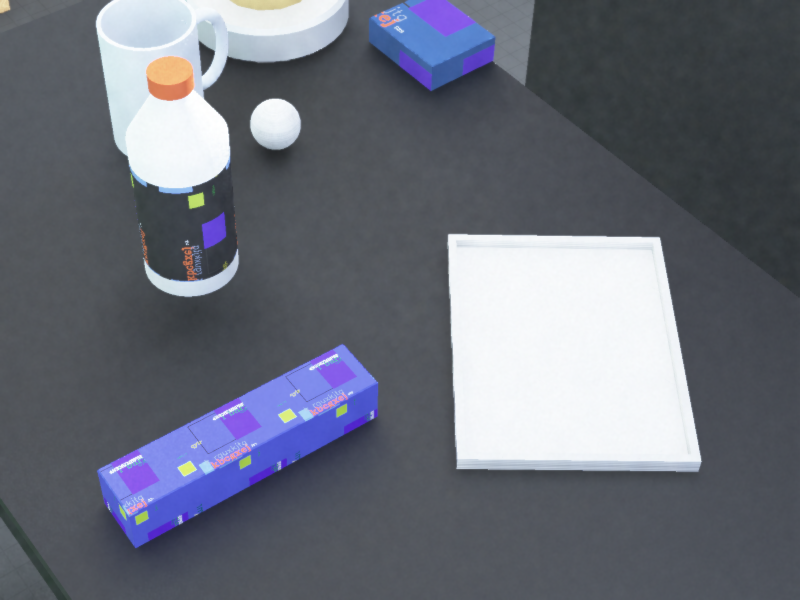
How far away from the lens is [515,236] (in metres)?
1.05

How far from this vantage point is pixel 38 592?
6.238 feet

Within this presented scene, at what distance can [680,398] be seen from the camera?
0.95 m

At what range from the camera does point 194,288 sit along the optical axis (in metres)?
1.01

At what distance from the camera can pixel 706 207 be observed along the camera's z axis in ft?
5.29

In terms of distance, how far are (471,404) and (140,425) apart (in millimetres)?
222

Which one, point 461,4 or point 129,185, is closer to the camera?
point 129,185

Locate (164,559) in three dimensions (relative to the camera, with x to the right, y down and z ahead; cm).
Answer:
(-14.5, 16.0, 86.9)

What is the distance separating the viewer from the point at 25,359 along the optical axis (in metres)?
0.97

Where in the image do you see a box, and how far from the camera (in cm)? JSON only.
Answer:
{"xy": [431, 40], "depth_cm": 119.1}

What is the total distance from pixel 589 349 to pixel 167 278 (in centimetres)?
30.4

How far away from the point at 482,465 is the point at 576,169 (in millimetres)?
307

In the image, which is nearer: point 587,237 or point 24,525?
point 24,525

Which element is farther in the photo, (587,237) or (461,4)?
(461,4)

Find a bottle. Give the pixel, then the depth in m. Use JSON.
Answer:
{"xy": [182, 184], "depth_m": 0.940}

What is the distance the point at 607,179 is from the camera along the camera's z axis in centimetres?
111.7

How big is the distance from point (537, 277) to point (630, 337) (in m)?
0.08

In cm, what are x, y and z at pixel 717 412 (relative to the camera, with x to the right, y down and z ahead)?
(21.5, 7.6, 95.9)

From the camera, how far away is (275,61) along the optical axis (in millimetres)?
1204
